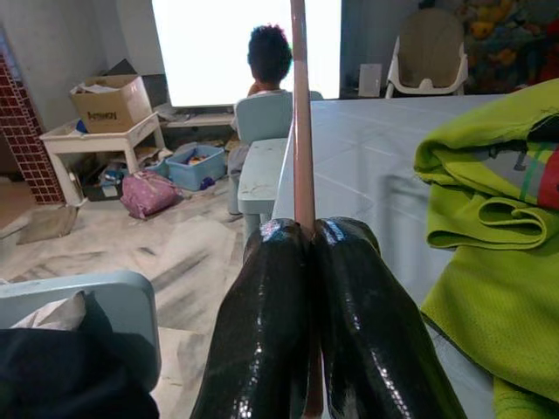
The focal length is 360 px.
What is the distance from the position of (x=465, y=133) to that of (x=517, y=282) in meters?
0.16

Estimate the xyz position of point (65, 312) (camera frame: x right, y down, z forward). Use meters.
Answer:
(-0.245, 0.119, 0.397)

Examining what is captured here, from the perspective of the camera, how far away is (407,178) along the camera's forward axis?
0.39m

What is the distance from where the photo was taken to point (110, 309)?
0.43 meters

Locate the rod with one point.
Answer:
(301, 132)

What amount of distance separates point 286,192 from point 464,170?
18.0 centimetres

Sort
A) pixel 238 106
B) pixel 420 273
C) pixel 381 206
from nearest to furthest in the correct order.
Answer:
pixel 420 273 < pixel 381 206 < pixel 238 106

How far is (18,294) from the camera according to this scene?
40.1 centimetres

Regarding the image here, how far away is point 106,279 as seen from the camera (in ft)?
1.39

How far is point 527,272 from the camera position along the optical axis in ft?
0.80

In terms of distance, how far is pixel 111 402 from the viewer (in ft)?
1.16

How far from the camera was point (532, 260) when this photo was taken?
255 millimetres

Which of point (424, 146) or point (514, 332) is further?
point (424, 146)

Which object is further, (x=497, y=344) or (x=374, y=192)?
(x=374, y=192)

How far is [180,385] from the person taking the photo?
1.04 meters

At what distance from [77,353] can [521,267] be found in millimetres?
419

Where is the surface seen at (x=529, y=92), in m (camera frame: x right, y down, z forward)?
(0.239, -0.112, 0.334)

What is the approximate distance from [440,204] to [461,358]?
0.591 feet
